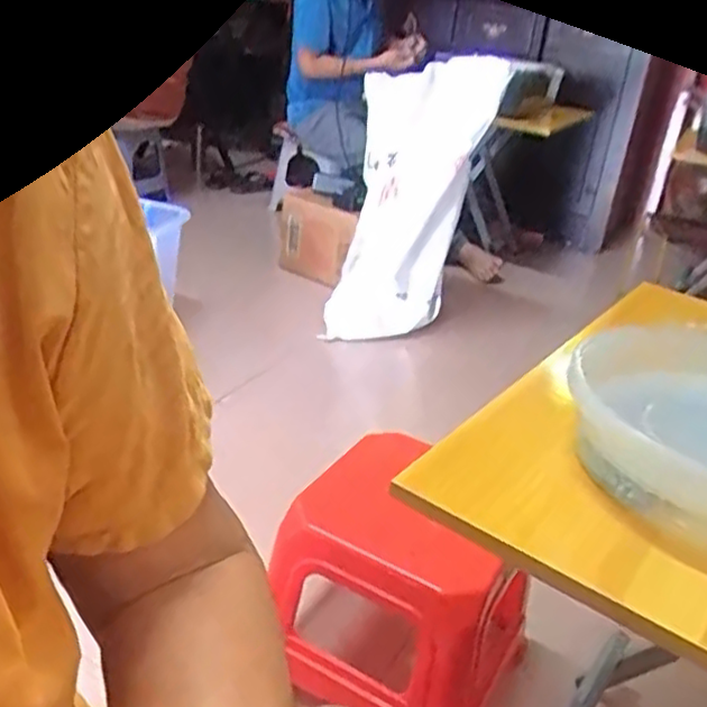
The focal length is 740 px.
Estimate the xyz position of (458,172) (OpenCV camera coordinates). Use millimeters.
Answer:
(236, -408, 1668)

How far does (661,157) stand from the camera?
2606 millimetres

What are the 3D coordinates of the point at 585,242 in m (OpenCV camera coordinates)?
(0.760, -0.363, 2.432)

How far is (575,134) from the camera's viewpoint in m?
2.632

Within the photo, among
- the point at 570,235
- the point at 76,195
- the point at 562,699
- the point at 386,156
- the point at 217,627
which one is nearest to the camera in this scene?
the point at 76,195

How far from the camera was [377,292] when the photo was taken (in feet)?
5.966

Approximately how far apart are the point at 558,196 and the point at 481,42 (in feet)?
1.987

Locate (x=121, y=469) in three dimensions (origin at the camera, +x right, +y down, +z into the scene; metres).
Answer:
(-0.080, 0.040, 0.256)

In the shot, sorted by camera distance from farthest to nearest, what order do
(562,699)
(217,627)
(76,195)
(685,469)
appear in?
1. (562,699)
2. (685,469)
3. (217,627)
4. (76,195)

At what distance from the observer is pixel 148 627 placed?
275 millimetres

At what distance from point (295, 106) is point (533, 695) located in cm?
196.6

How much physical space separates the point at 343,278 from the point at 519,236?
63.4 cm

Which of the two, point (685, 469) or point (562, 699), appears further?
point (562, 699)

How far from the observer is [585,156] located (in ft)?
8.362

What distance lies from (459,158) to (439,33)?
48.88 inches

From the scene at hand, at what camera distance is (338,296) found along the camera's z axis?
1889 mm

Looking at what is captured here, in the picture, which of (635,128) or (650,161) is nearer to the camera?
(635,128)

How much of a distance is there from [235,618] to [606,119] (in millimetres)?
2502

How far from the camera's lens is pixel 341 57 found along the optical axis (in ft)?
7.711

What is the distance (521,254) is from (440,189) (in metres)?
0.586

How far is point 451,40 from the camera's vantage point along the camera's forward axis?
8.640 ft

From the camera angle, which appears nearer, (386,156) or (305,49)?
(386,156)

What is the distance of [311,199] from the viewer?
2086mm
